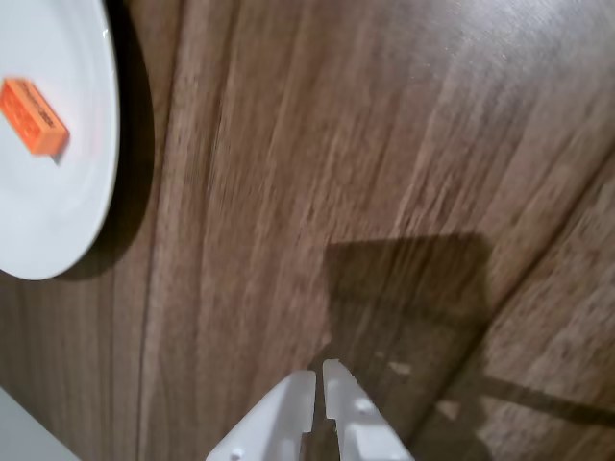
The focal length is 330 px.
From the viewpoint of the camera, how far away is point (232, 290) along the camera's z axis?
0.157 m

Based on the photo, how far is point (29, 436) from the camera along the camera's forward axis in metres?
0.307

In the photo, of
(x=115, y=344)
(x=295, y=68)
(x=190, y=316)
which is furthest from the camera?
(x=115, y=344)

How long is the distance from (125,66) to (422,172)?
0.452ft

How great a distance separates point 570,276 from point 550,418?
49 mm

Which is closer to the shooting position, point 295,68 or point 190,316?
point 295,68

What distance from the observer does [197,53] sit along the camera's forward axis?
0.134 m

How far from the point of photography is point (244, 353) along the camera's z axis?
0.535ft

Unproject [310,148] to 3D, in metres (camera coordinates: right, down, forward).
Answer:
(0.011, -0.038, 0.122)

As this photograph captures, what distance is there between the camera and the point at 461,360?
0.116 m

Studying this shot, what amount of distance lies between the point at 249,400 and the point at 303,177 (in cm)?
11.5

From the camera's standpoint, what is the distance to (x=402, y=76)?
10.3cm

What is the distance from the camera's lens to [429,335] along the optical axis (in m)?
0.119

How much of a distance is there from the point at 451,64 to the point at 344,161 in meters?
0.041

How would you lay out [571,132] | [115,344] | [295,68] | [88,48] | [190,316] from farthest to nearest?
[115,344] > [190,316] > [88,48] > [295,68] > [571,132]

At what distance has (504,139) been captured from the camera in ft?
0.313

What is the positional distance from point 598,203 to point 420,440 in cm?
10.1

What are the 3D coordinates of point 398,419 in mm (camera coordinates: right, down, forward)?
(47, 67, 133)

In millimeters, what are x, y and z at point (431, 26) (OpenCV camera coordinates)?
(44, -65, 97)

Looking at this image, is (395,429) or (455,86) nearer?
(455,86)

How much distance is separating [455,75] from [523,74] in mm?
17

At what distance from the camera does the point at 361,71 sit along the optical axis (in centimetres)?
10.8

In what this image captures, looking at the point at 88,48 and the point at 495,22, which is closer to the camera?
the point at 495,22
